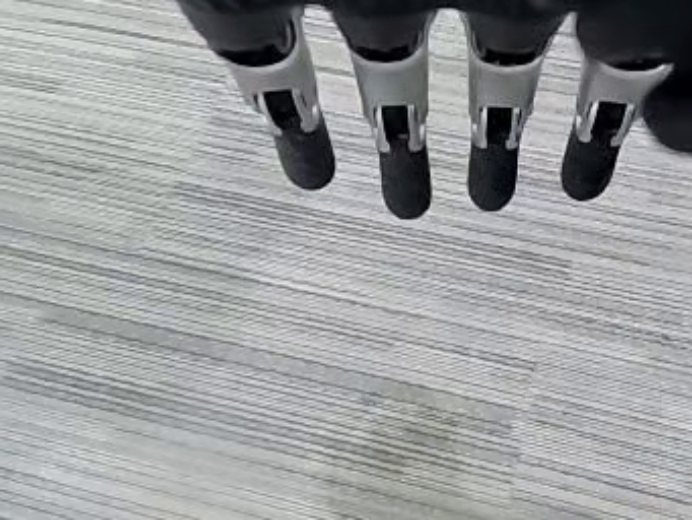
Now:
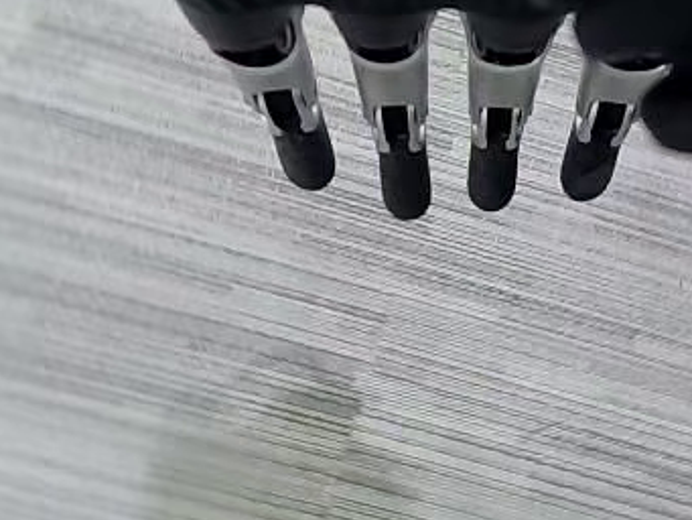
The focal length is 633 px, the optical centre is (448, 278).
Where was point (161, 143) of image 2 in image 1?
[322, 219]
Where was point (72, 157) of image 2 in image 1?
[249, 240]
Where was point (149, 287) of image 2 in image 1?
[322, 351]
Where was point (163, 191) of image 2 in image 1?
[327, 263]
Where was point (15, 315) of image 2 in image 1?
[215, 384]
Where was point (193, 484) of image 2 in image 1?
out of view
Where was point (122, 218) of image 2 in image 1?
[295, 290]
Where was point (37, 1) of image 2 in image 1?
[211, 106]
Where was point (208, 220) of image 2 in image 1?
[367, 285]
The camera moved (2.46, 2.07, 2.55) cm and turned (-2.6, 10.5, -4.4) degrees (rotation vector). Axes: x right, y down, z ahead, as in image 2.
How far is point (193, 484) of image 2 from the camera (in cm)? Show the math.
Same point in image 1: out of view, so can't triangulate
Depth by eye ≈ 48.5 cm
